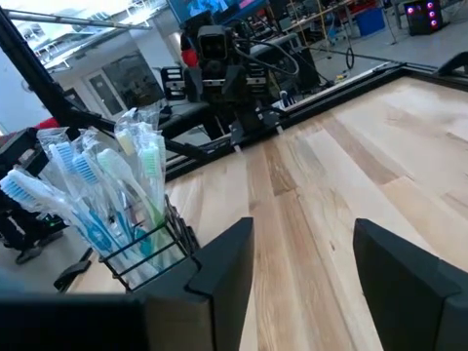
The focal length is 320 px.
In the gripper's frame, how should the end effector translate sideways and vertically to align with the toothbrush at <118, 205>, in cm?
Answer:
16.0 to the left / 7.6 down
